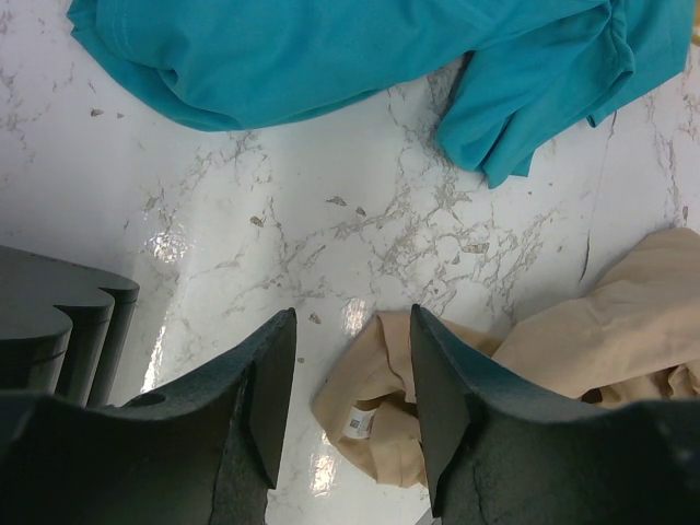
In the picture, would the teal garment at 217,65 be moved right or left to get to the white label? Right.
In image coordinates, must the white label move up or down to reach the teal garment at 217,65? Up.
